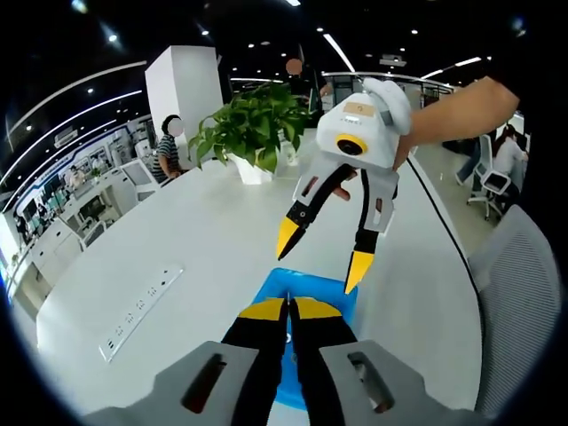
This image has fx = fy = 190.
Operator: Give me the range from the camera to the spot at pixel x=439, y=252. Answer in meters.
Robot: I'd say 0.28 meters.
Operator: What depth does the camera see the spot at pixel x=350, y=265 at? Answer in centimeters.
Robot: 18 centimeters or so.
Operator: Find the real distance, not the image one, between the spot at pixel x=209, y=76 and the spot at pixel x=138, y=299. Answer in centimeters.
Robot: Around 365 centimeters, point to point.
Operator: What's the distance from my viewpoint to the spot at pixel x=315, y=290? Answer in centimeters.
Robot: About 25 centimeters from the camera.
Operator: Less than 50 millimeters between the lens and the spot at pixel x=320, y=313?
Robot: no
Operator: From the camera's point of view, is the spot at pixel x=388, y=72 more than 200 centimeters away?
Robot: yes
